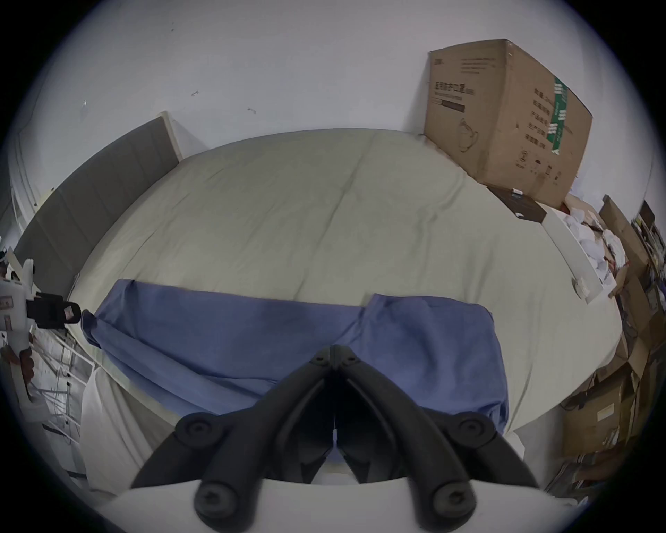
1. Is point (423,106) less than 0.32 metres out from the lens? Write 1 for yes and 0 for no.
0
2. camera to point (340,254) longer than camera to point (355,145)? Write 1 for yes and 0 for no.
0
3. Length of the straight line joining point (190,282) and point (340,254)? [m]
0.248 metres.
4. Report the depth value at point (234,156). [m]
0.681 metres.
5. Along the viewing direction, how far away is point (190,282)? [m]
0.267 metres.
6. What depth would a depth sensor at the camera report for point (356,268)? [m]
0.273 metres.
